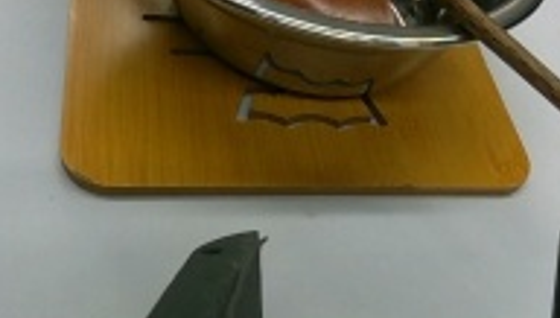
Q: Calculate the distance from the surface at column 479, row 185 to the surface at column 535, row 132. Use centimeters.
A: 4.2 cm
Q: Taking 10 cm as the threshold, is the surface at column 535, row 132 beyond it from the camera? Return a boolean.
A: true
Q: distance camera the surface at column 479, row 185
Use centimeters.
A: 19.0 cm
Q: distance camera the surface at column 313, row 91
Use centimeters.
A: 19.8 cm
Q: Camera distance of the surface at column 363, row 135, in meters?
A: 0.196 m
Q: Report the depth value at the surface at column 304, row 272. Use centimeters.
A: 16.4 cm
